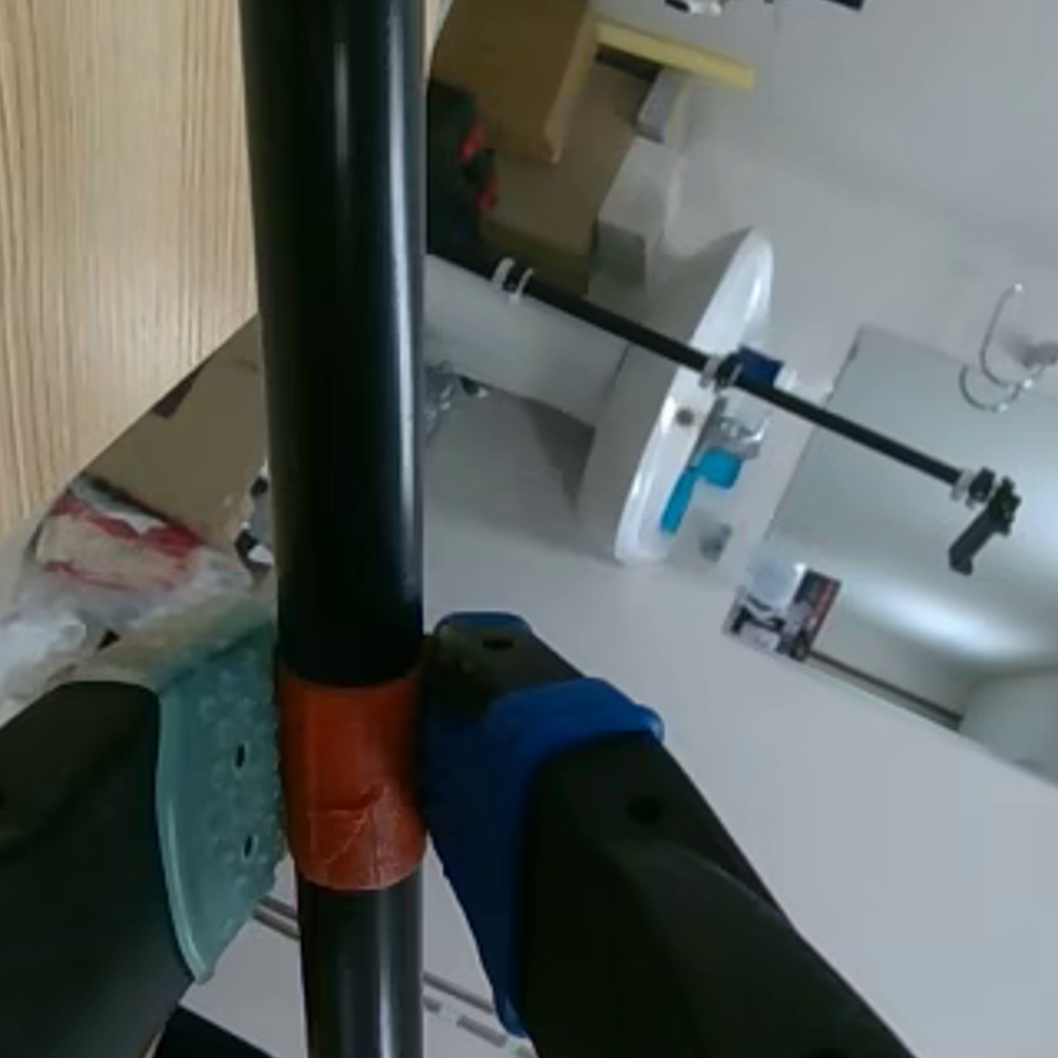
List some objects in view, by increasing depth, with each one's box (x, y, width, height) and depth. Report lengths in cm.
1. cardboard box: [89, 321, 179, 228], 182.7 cm
2. cardboard box: [486, 66, 159, 228], 213.7 cm

